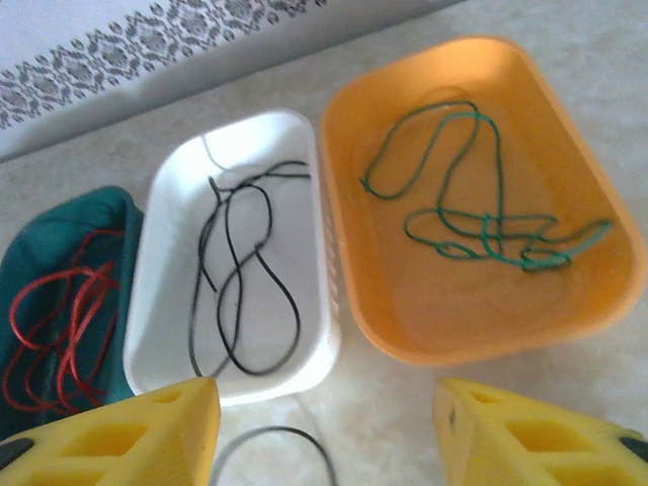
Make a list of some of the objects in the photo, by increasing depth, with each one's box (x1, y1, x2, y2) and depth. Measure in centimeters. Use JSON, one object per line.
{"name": "green string", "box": [360, 100, 613, 271], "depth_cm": 29.1}
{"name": "orange plastic bin", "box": [321, 36, 645, 364], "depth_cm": 29.8}
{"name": "black cord", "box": [212, 425, 338, 486], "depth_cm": 30.3}
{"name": "white plastic bin", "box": [124, 110, 340, 406], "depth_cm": 35.6}
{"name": "red cord", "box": [2, 229, 124, 415], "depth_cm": 39.5}
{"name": "black cord", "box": [188, 161, 310, 378], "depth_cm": 41.2}
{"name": "dark green plastic bin", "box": [0, 186, 143, 440], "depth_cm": 42.7}

